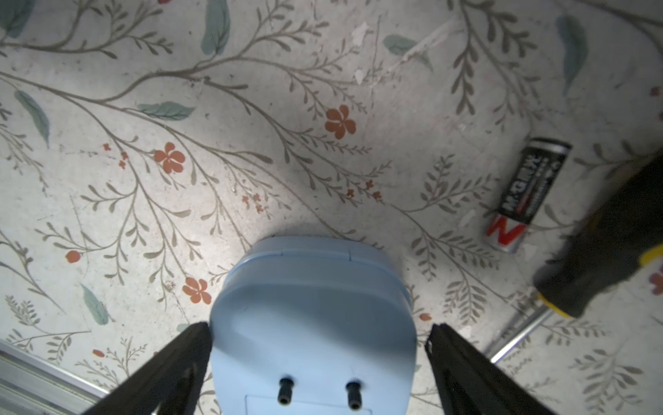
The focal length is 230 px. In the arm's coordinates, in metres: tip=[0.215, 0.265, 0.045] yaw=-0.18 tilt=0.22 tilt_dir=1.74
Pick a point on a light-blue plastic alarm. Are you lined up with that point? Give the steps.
Light-blue plastic alarm: pixel (312, 316)
Going straight down, the gripper lands at: (323, 336)
Gap right in the image ≈ -0.004 m
Gap up in the image ≈ 0.009 m
Image right, in the arm's axes = (cos(yaw), sin(yaw)) = (cos(-0.18), sin(-0.18)) = (0.984, -0.179)
Image up, in the arm's axes = (-sin(yaw), cos(yaw)) = (0.179, 0.984)
Move = gap right * image right + gap up * image up = -0.004 * (0.984, -0.179) + 0.009 * (0.179, 0.984) = (-0.002, 0.010) m
New position = tip + move = (0.215, 0.265) + (-0.002, 0.010) = (0.213, 0.275) m
Distance to move = sqrt((-0.002)^2 + 0.010^2) = 0.010 m
Lined up (within 0.02 m)? 0.010 < 0.02, so yes
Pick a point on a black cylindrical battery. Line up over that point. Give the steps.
Black cylindrical battery: pixel (531, 190)
Going straight down, the gripper lands at: (323, 336)
Gap right in the image ≈ 0.086 m
Gap up in the image ≈ 0.053 m
Image right, in the arm's axes = (cos(yaw), sin(yaw)) = (cos(-0.18), sin(-0.18)) = (0.984, -0.179)
Image up, in the arm's axes = (-sin(yaw), cos(yaw)) = (0.179, 0.984)
Move = gap right * image right + gap up * image up = 0.086 * (0.984, -0.179) + 0.053 * (0.179, 0.984) = (0.094, 0.037) m
New position = tip + move = (0.215, 0.265) + (0.094, 0.037) = (0.309, 0.302) m
Distance to move = sqrt(0.094^2 + 0.037^2) = 0.101 m
Already lined up (within 0.02 m)? 0.101 >= 0.02, so no
